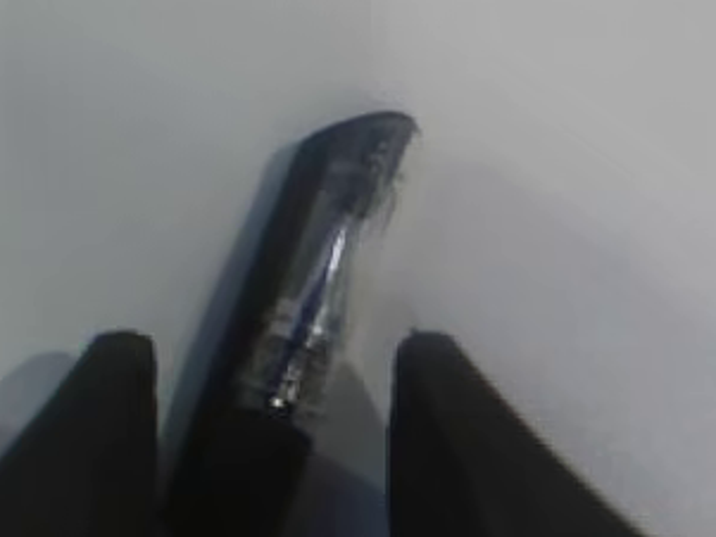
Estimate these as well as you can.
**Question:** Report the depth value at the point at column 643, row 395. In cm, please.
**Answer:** That's 14 cm.

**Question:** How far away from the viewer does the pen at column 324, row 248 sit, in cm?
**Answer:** It's about 13 cm away.

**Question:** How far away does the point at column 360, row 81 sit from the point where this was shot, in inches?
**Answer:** Close to 6 in.

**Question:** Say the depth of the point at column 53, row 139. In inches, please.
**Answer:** Roughly 5 in.

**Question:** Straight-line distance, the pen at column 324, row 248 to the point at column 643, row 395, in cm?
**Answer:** Approximately 4 cm.

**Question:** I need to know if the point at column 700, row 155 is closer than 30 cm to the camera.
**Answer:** yes

